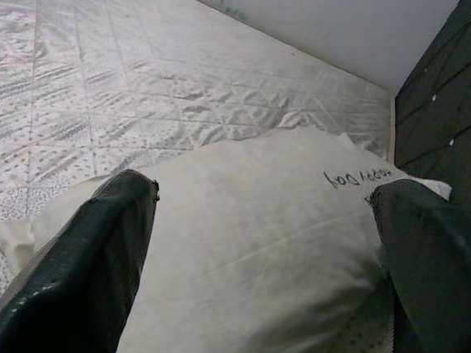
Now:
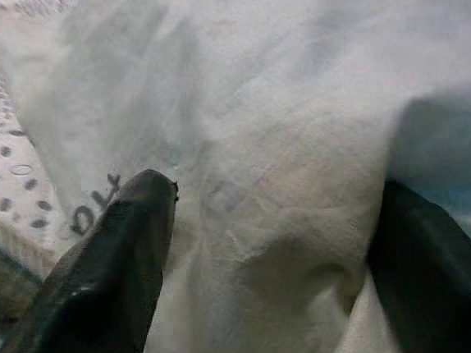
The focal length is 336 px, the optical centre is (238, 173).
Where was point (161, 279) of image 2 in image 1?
on the gripper
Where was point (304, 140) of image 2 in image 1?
out of view
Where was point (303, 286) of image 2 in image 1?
out of view
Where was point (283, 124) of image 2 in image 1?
out of view
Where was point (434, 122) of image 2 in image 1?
out of view
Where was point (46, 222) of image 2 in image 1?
out of view
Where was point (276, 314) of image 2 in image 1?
out of view
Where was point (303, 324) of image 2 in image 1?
out of view
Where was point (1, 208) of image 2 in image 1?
out of view
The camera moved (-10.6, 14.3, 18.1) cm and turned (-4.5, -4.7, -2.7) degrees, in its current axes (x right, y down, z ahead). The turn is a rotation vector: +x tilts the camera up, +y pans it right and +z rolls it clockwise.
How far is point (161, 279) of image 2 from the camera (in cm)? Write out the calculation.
Match in image 1: it moves with the camera, so can't triangulate
Depth ≈ 9.0 cm
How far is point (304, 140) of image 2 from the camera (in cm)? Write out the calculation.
Match in image 1: out of view, so can't triangulate
Depth ≈ 7.9 cm
